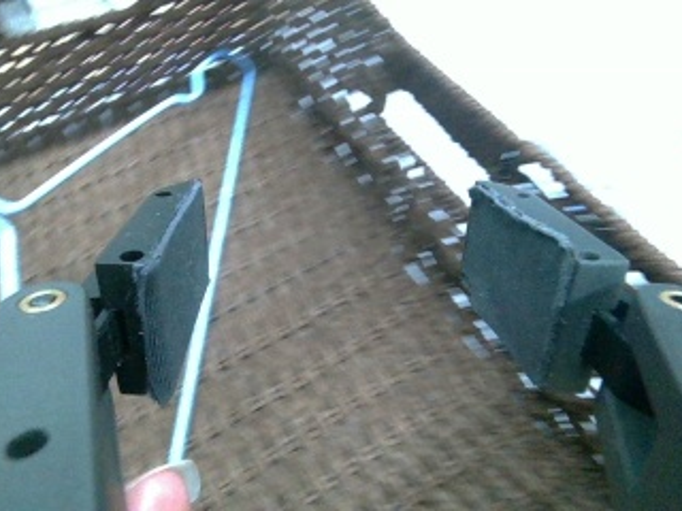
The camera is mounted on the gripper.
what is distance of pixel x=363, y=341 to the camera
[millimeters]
254 millimeters
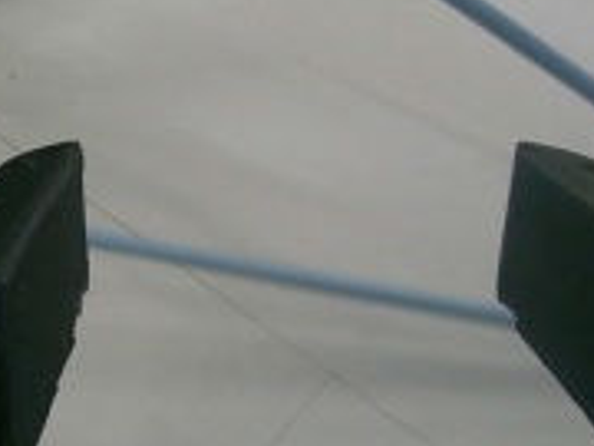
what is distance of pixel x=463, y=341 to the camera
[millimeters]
214 millimeters
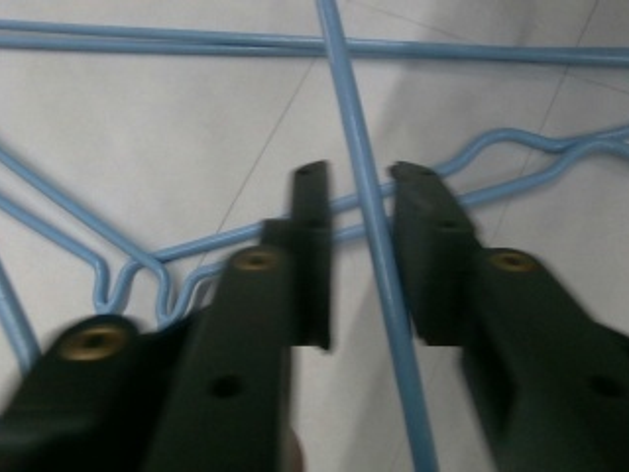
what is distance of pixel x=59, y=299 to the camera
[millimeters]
169 millimeters
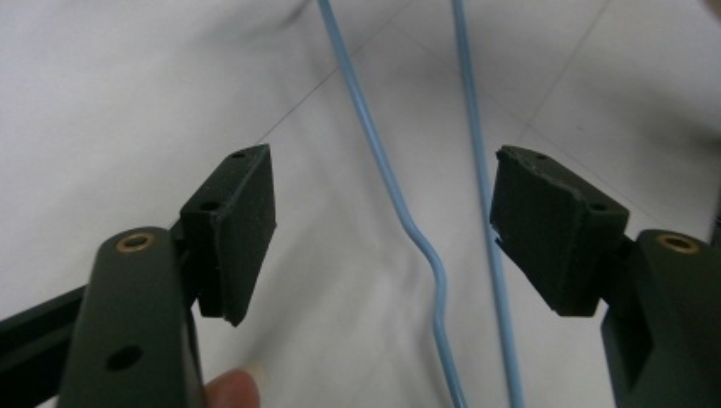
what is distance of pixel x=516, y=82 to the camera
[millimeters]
195 millimeters
